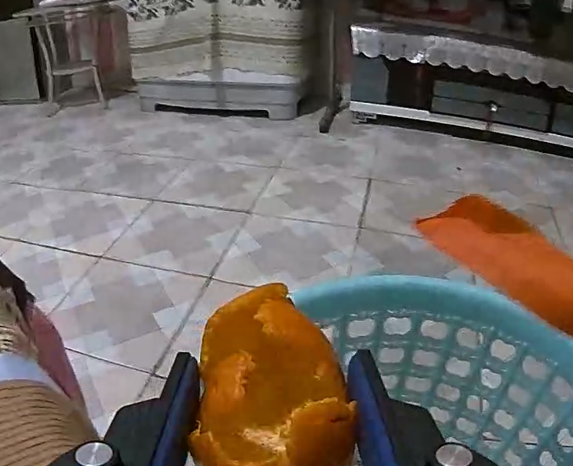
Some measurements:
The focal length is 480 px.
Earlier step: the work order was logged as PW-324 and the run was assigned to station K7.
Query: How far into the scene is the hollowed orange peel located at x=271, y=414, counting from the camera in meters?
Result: 0.10
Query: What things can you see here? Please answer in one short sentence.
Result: I can see a crumpled orange peel-like piece, a light-blue lattice basket, an orange cloth-like item, a tiled floor and some furniture at the back.
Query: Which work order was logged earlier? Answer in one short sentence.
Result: The work order logged earlier was PW-324.
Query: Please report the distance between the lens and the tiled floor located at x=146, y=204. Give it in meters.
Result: 1.39
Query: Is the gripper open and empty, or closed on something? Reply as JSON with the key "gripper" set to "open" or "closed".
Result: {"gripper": "closed"}
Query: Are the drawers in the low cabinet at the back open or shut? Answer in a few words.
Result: They look shut.
